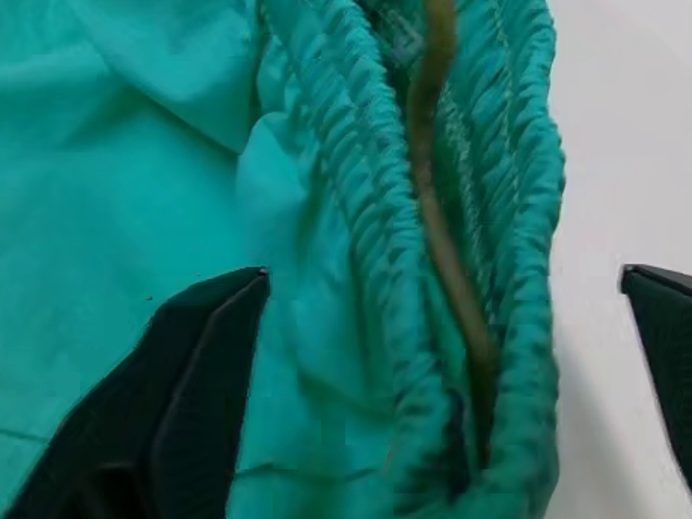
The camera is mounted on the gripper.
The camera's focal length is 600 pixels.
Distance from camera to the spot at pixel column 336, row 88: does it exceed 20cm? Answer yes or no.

no

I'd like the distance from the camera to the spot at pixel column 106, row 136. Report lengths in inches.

6

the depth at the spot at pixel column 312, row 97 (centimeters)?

10

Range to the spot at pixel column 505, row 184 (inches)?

3

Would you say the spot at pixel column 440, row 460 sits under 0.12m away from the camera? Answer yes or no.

yes

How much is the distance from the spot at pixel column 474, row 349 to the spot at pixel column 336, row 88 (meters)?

0.05

